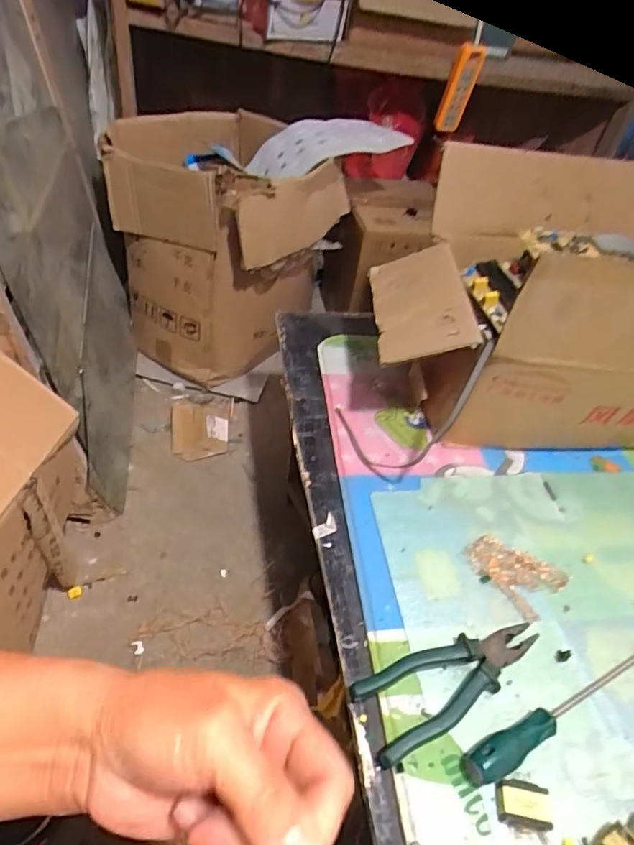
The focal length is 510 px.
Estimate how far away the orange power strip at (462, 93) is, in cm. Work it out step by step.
Opposite edges: (475, 44), (442, 134)
Actual size parallel to the image plane ≈ 24.3 cm
Size in the image = √((475 − 442)² + (134 − 44)²) = 96 px
Distance = focal length × actual size / size in the image = 510 × 24.3 / 96 = 129.1 cm
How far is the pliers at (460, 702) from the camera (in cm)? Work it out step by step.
Opposite edges: (377, 766), (529, 624)
Actual size parallel to the image plane ≈ 19.9 cm
Size in the image = √((529 − 377)² + (766 − 624)²) = 208 px
Distance = focal length × actual size / size in the image = 510 × 19.9 / 208 = 48.8 cm
